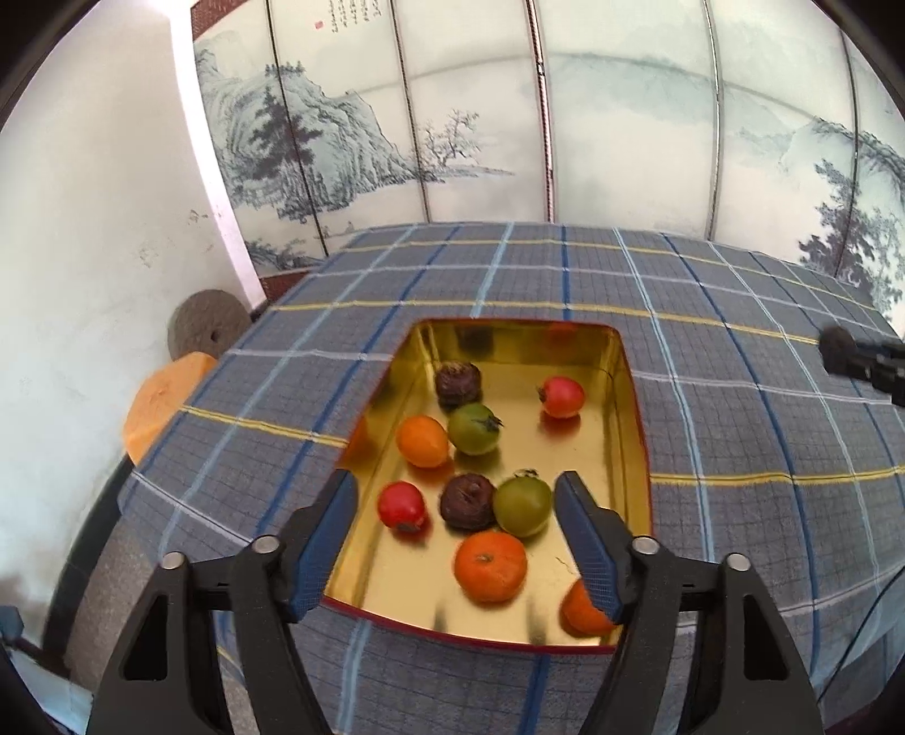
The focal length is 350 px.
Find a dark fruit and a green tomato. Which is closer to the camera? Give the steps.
Dark fruit: at (466, 501), depth ≈ 19.8 cm
Green tomato: at (473, 429), depth ≈ 22.6 cm
Depths: 19.8 < 22.6
Closer to the camera: dark fruit
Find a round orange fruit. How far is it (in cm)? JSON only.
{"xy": [491, 560], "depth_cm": 15.8}
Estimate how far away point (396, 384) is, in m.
0.268
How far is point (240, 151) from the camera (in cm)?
105.2
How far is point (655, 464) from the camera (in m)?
0.216
